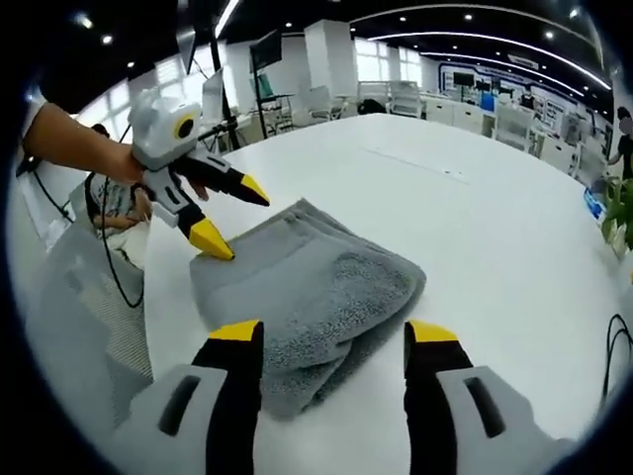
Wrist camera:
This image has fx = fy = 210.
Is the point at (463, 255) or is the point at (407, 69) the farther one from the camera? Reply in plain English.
The point at (407, 69).
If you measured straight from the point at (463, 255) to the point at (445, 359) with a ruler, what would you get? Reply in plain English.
Estimated: 204 millimetres.
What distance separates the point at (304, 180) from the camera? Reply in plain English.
It's roughly 429 millimetres from the lens.
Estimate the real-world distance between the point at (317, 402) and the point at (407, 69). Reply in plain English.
approx 7170 millimetres
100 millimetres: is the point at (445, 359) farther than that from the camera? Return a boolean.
false
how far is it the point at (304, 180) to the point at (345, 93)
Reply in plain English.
4306 millimetres or so.
